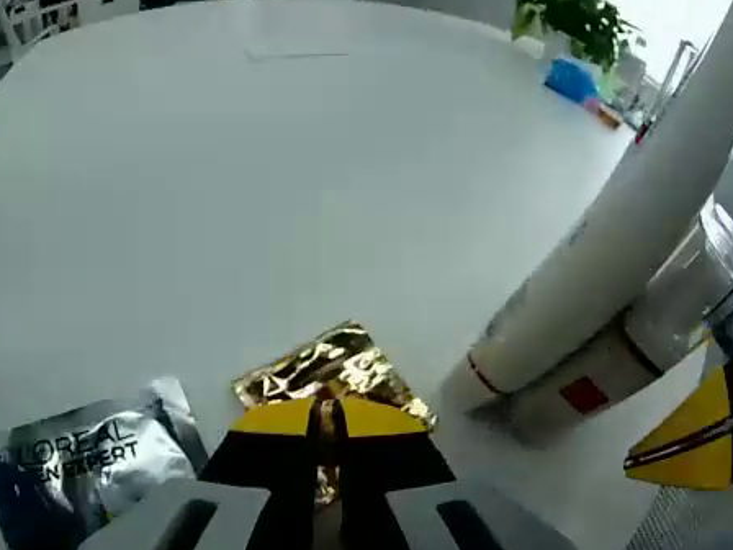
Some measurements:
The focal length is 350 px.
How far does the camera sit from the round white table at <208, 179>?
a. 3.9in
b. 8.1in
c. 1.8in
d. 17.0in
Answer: b. 8.1in
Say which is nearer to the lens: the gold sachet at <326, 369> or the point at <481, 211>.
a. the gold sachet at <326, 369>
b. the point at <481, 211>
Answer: a. the gold sachet at <326, 369>
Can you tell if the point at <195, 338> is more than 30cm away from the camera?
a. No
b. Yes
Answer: a. No
